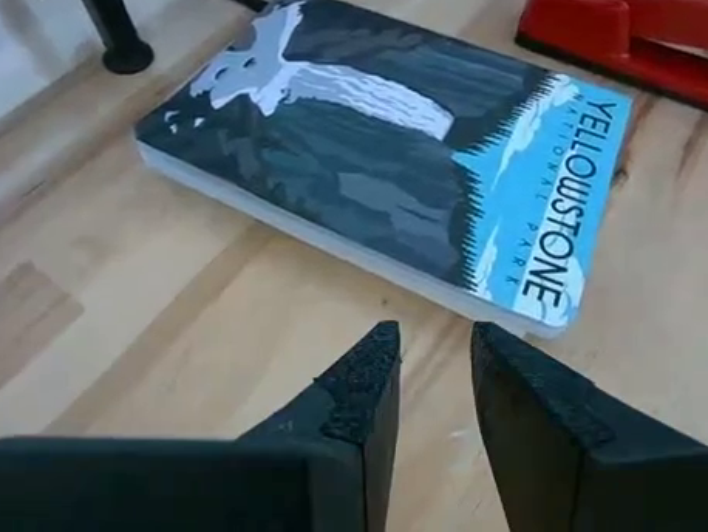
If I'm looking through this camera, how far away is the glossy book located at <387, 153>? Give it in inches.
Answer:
9.5 inches.
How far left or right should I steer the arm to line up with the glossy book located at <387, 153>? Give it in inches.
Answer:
0.2 inches to the left.
